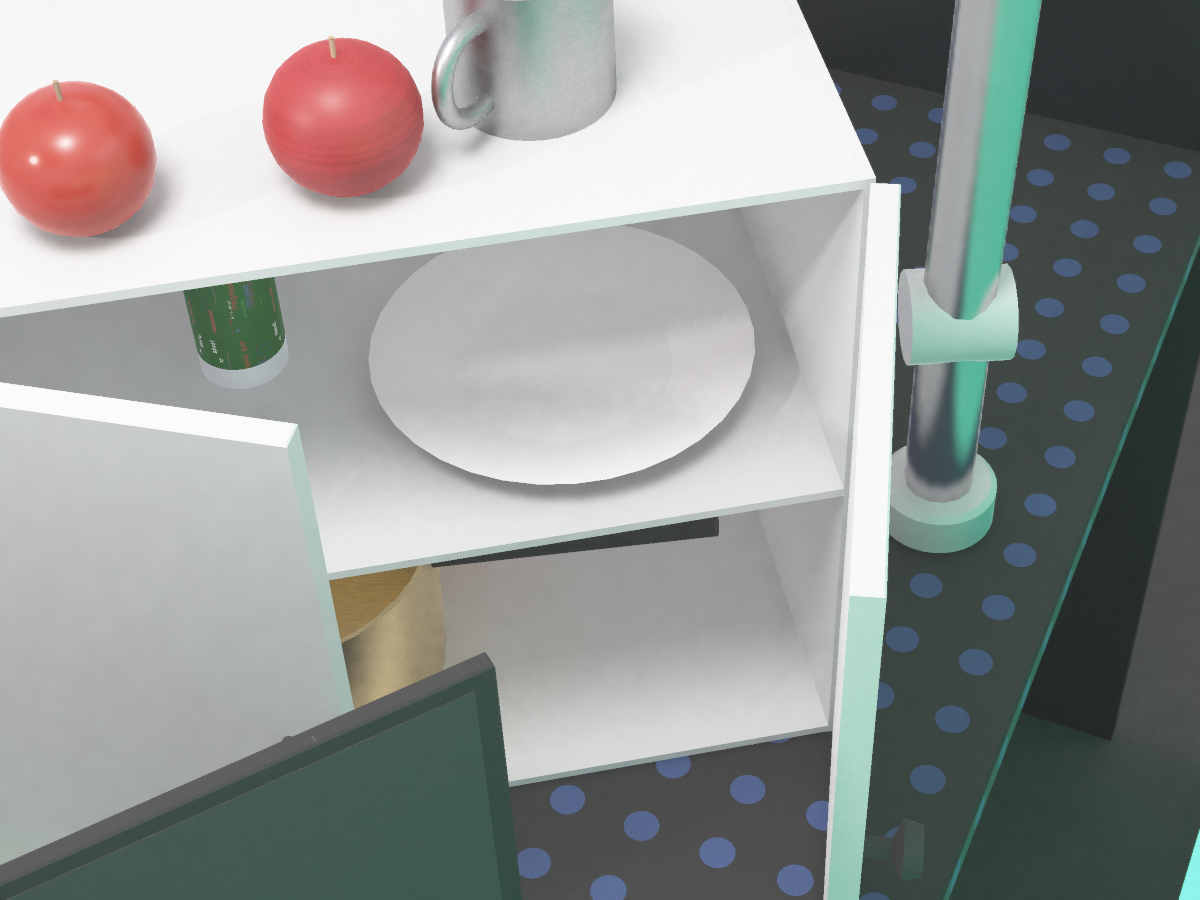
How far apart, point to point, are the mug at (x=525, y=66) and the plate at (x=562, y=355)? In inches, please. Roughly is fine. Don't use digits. ten inches
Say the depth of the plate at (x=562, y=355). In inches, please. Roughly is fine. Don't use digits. forty-seven inches
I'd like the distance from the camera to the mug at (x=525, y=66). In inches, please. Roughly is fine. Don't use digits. thirty-eight inches
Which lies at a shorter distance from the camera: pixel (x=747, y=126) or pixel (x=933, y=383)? pixel (x=747, y=126)
